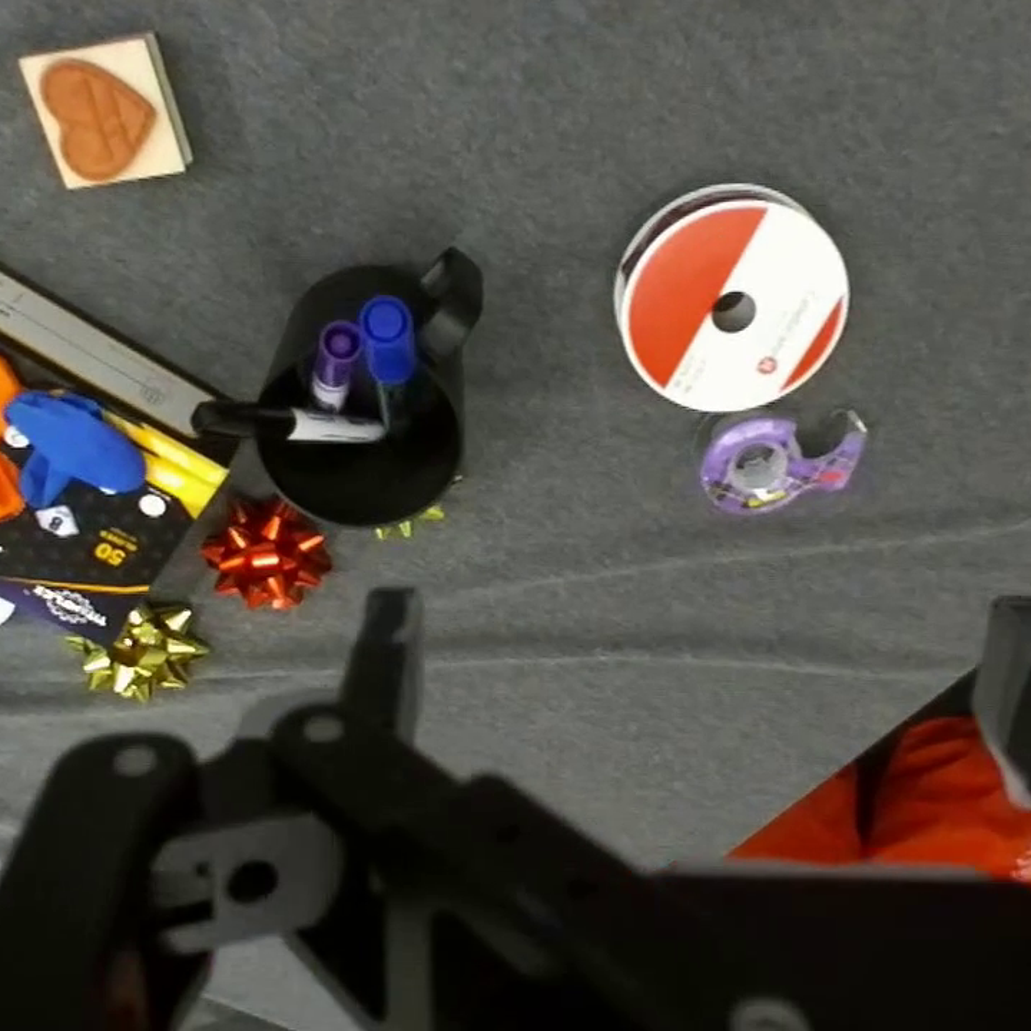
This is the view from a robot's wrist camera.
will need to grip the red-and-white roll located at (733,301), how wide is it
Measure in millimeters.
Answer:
98 millimeters.
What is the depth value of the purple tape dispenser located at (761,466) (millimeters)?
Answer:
519 millimeters.
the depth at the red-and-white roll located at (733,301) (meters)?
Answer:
0.47 meters.
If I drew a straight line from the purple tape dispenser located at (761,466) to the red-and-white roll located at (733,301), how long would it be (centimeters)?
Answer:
9 centimeters.
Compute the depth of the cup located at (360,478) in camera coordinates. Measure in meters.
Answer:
0.45 meters.
